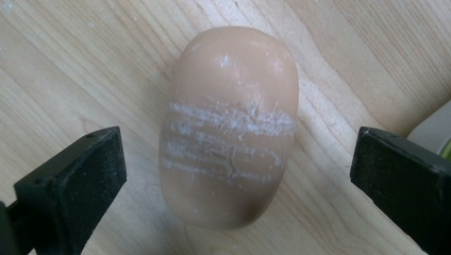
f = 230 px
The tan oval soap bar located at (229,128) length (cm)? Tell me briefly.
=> The longest measurement of the tan oval soap bar located at (229,128) is around 7.4 centimetres.
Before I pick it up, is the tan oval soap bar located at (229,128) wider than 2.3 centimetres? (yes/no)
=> yes
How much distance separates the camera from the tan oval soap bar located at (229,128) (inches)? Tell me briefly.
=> The tan oval soap bar located at (229,128) is at a depth of 3.0 inches.
